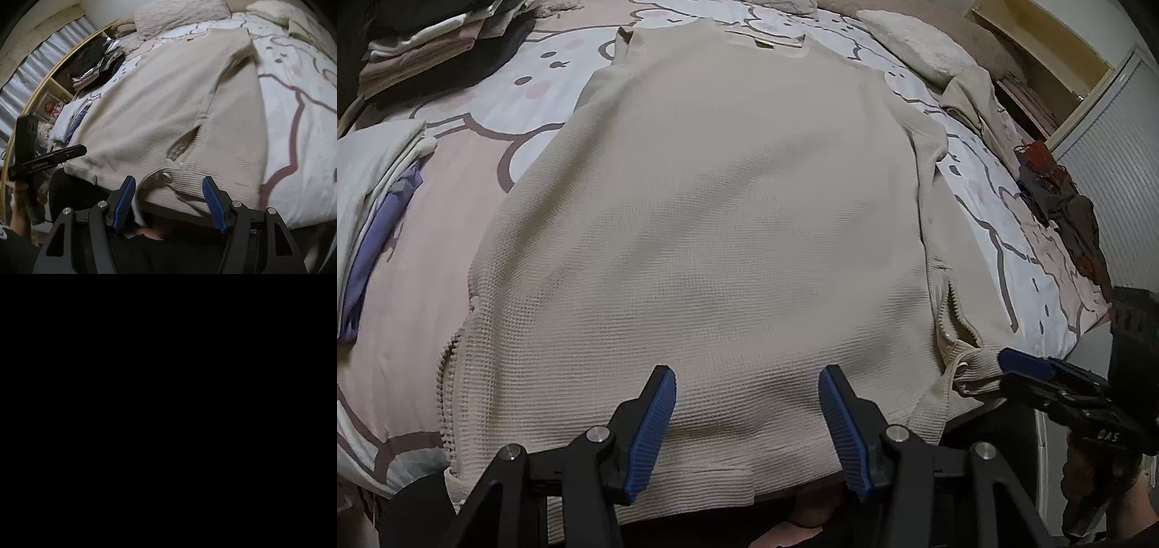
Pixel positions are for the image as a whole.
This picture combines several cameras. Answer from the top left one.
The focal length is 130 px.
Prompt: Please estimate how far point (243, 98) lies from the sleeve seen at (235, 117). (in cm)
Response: 4.8 cm

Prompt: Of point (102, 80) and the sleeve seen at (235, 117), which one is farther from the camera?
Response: point (102, 80)

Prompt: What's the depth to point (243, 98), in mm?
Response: 197 mm

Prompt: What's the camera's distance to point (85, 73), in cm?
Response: 49.0 cm

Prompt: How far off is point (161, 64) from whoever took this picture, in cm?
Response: 40.0 cm

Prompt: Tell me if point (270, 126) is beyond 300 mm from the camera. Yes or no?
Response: no

